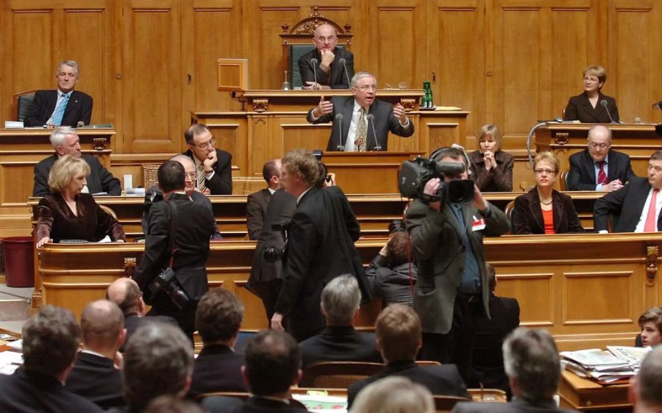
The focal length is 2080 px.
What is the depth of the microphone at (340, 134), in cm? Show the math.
Opposite edges: (337, 113), (340, 151)
Real span across the view ≈ 30.5 cm
Apparent span = √((340 − 337)² + (151 − 113)²) = 38 px
Distance from the camera = focal length × real span / apparent span = 2080 × 30.5 / 38 = 1669.5 cm
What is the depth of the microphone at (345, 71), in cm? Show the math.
Opposite edges: (343, 57), (347, 88)
Real span across the view ≈ 31.0 cm
Apparent span = √((347 − 343)² + (88 − 57)²) = 31 px
Distance from the camera = focal length × real span / apparent span = 2080 × 31.0 / 31 = 2080.0 cm
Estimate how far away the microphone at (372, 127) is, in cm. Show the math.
Opposite edges: (370, 114), (377, 151)
Real span across the view ≈ 30.2 cm
Apparent span = √((377 − 370)² + (151 − 114)²) = 38 px
Distance from the camera = focal length × real span / apparent span = 2080 × 30.2 / 38 = 1653.1 cm
